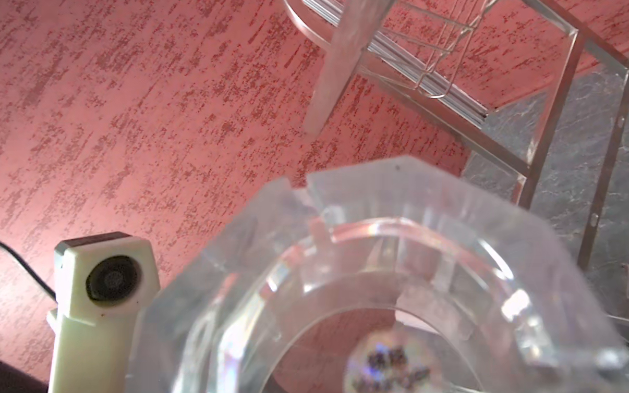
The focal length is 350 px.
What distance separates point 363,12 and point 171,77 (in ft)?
2.372

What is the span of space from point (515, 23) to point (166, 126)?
668 millimetres

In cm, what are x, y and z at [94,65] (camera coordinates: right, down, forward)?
(-41.2, -23.9, 72.6)

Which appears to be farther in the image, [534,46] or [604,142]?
[534,46]

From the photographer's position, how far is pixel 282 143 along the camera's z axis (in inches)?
30.00

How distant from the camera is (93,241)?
0.188 meters

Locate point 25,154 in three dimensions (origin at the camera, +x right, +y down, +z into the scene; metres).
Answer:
(-0.505, -0.077, 0.713)

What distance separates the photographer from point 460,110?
79.3 cm

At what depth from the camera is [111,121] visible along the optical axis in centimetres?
72.8

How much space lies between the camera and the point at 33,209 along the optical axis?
713 millimetres

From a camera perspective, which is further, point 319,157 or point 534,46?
point 319,157

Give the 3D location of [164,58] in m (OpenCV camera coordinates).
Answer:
(-0.295, -0.262, 0.739)

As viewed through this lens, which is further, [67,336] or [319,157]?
[319,157]

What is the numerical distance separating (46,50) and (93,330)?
2.396 feet

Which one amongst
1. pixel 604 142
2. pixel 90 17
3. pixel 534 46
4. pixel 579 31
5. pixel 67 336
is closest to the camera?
pixel 67 336

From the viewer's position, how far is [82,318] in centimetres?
18.2

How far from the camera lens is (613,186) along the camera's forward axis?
14.00 inches

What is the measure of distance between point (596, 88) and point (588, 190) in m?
0.167

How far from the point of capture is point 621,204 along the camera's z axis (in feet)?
1.104

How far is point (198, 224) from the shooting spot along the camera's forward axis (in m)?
0.741

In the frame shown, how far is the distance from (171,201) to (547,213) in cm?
65.7

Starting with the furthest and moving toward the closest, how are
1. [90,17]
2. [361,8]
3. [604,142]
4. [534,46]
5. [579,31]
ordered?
[90,17], [534,46], [604,142], [579,31], [361,8]

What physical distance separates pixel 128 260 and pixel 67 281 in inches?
0.93
